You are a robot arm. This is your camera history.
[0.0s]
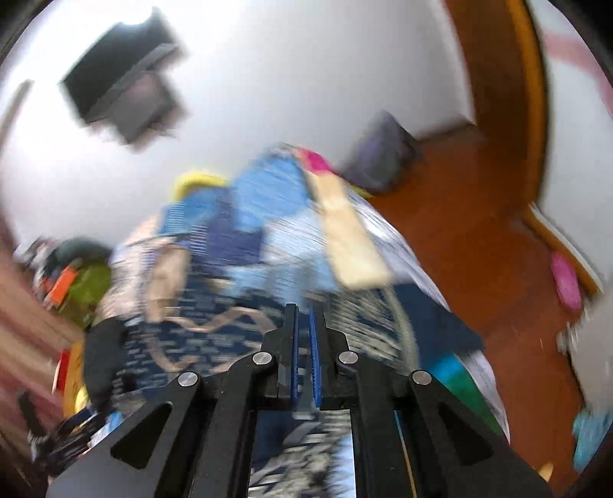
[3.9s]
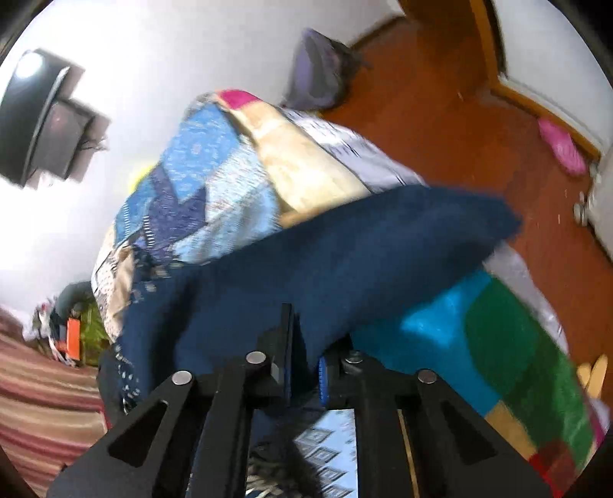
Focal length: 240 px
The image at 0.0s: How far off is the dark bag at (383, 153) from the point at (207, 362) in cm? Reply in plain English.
Somewhere around 124.5 cm.

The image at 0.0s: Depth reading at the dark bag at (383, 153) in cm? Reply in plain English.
Around 113.9 cm.

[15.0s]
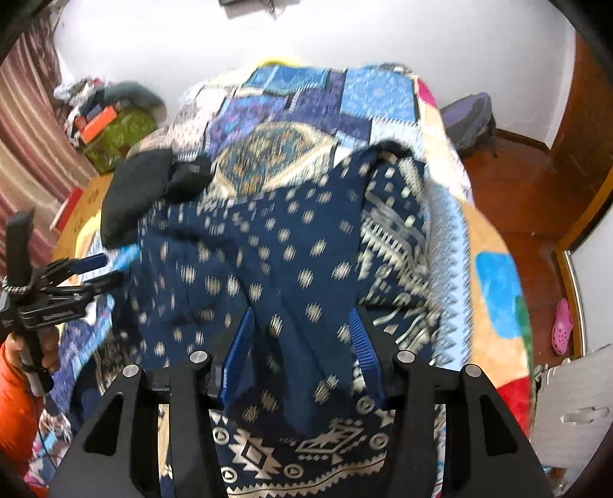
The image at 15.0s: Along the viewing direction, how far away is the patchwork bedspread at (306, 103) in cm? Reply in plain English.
Roughly 50.2 cm from the viewpoint.

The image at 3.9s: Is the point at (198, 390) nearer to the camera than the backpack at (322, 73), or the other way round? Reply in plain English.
The nearer one is the point at (198, 390).

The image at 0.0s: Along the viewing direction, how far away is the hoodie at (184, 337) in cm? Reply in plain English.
Approximately 31.5 cm.

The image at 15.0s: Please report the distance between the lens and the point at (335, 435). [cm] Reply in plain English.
I'd estimate 12.1 cm.

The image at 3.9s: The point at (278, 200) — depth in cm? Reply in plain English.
32.1 cm.

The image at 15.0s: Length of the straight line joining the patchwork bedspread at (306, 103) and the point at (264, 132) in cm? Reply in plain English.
It comes to 22.6 cm.

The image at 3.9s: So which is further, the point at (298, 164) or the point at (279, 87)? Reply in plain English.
I think the point at (279, 87).

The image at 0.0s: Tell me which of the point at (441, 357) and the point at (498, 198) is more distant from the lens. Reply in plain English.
Looks like the point at (498, 198).

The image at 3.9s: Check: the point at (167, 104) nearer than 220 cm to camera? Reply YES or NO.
YES

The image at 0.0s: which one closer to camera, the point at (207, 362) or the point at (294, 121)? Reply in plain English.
Looks like the point at (207, 362).

